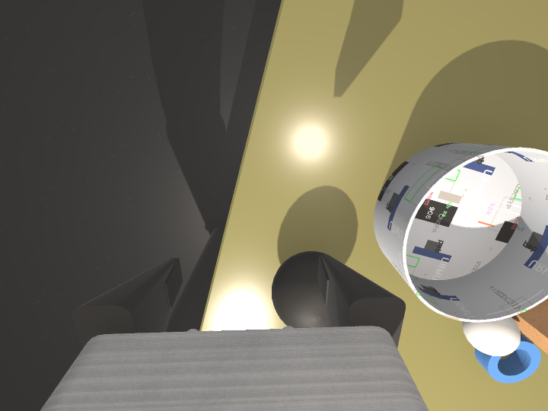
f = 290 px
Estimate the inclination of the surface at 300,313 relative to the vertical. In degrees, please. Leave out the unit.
67

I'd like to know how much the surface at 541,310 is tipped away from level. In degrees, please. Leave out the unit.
90

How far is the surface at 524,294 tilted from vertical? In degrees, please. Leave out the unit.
1

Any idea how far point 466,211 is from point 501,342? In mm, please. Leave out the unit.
116

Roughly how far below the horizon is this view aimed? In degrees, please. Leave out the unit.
74

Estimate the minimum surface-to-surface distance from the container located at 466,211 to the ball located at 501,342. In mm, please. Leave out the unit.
31

